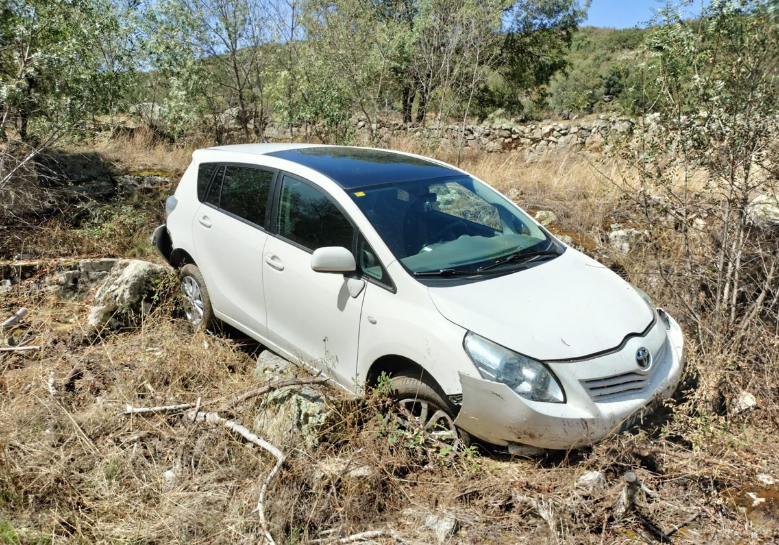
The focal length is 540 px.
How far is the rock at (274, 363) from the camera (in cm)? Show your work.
Endpoints: (254, 369), (294, 369)
True size ≈ 28.0 cm
Size in pixels = 294 - 254 = 40 px
Distance = focal length × true size / size in pixels = 540 × 28.0 / 40 = 378.0 cm
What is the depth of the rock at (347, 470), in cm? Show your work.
Endpoints: (314, 473), (373, 471)
True size ≈ 32.1 cm
Size in pixels = √((373 - 314)² + (473 - 471)²) = 59 px
Distance = focal length × true size / size in pixels = 540 × 32.1 / 59 = 293.8 cm
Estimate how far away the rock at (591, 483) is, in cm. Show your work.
Endpoints: (574, 483), (605, 483)
True size ≈ 15.2 cm
Size in pixels = 605 - 574 = 31 px
Distance = focal length × true size / size in pixels = 540 × 15.2 / 31 = 264.8 cm
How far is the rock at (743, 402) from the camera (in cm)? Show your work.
Endpoints: (731, 403), (757, 403)
True size ≈ 17.4 cm
Size in pixels = 757 - 731 = 26 px
Distance = focal length × true size / size in pixels = 540 × 17.4 / 26 = 361.4 cm
